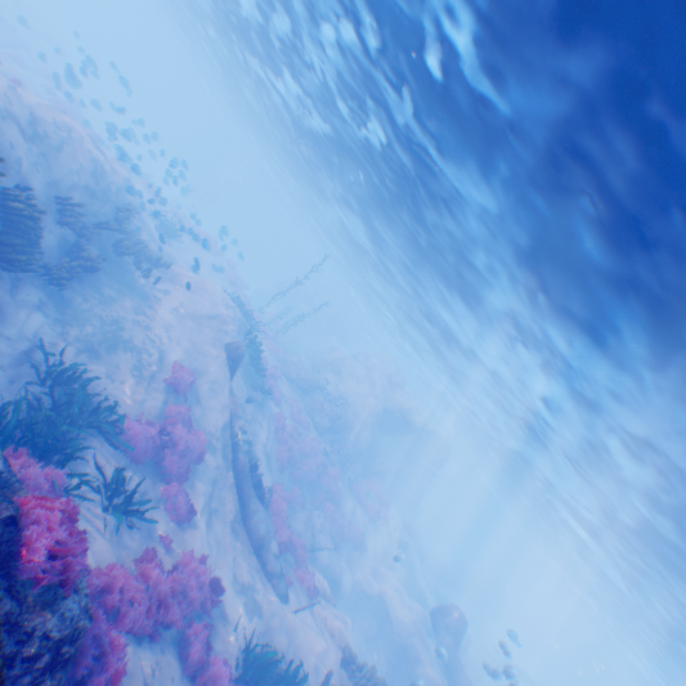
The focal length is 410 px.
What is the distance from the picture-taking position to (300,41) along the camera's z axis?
683 inches

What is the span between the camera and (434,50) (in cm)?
1030

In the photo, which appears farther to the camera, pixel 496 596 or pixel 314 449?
pixel 496 596

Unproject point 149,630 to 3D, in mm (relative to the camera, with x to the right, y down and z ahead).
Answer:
(-3446, 5072, 7359)

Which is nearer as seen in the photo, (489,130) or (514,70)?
(514,70)

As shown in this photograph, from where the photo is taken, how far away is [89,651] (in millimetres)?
5471

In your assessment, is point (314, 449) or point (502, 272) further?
point (314, 449)

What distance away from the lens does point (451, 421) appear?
2178 inches

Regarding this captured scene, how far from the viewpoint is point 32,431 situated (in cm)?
814

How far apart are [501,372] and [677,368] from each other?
40.8 ft

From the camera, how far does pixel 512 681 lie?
608 inches

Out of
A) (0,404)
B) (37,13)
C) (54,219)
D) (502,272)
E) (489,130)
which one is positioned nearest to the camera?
(0,404)

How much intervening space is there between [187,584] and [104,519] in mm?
2381

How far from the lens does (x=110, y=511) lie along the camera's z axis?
9192 mm

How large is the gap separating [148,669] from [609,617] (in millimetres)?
51035

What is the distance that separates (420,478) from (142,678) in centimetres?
3751

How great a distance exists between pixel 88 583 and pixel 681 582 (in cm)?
2393

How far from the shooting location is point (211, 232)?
67.5 metres

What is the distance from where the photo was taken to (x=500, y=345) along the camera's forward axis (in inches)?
797

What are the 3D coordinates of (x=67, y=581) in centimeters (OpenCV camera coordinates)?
(-349, 300, 515)

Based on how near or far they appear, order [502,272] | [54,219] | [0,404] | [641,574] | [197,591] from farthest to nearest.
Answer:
[641,574] > [502,272] > [54,219] > [197,591] > [0,404]

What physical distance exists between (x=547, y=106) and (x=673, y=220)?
3.27 m

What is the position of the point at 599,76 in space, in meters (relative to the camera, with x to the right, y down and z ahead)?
(4.38, -4.60, 7.15)
